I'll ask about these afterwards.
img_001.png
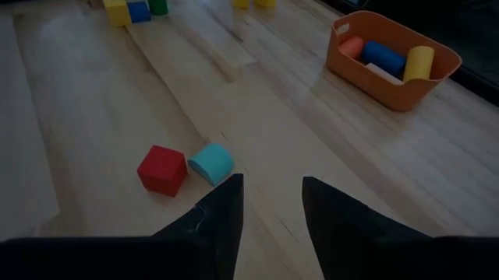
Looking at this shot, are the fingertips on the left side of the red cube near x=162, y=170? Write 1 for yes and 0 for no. 0
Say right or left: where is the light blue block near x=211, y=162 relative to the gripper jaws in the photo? left
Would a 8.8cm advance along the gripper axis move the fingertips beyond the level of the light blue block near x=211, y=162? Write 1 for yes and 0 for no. 0
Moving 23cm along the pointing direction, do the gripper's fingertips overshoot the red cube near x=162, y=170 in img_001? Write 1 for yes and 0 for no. 1
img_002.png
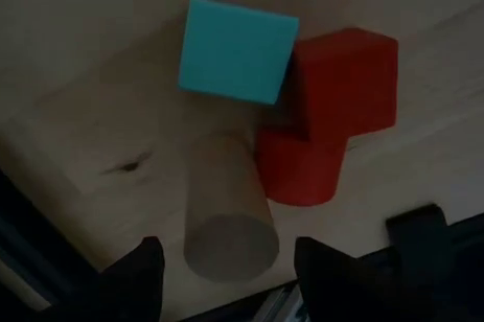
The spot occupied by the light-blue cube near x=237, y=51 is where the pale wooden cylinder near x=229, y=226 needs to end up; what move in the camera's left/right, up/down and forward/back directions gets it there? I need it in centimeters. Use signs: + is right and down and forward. 0.4, -5.5, 1.2
